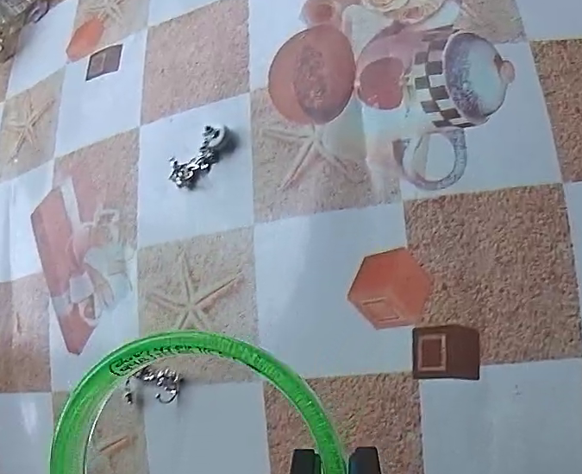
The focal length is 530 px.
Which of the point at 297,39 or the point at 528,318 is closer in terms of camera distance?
the point at 528,318

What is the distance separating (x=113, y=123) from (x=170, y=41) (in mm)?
55

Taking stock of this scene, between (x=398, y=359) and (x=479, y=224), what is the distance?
6.1 centimetres

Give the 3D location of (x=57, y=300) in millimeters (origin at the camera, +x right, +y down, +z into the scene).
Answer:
(-127, 30, 267)

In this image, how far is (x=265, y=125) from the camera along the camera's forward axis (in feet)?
0.784

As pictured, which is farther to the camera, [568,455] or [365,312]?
[365,312]

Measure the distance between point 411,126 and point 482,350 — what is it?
95mm

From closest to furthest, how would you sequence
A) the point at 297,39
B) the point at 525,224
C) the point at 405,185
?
1. the point at 525,224
2. the point at 405,185
3. the point at 297,39

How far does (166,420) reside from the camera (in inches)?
8.89

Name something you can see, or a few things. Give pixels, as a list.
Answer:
- translucent green bangle [137,373]

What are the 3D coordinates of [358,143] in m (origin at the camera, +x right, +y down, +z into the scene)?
(0.028, -0.040, 0.220)

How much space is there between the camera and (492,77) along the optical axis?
204mm

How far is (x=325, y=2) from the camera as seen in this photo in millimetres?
244

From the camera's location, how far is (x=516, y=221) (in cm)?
18.9

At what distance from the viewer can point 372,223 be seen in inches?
8.27

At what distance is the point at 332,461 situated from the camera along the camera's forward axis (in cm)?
11.7

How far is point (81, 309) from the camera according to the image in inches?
10.17

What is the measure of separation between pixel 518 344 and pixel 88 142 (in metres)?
0.241
